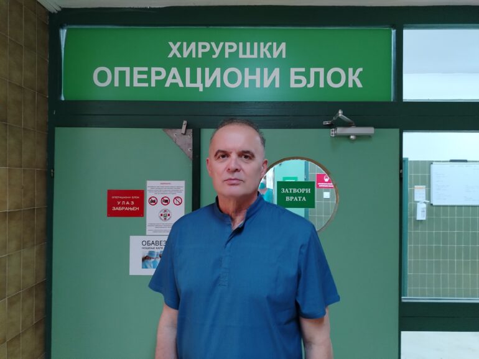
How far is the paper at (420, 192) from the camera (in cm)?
466.7
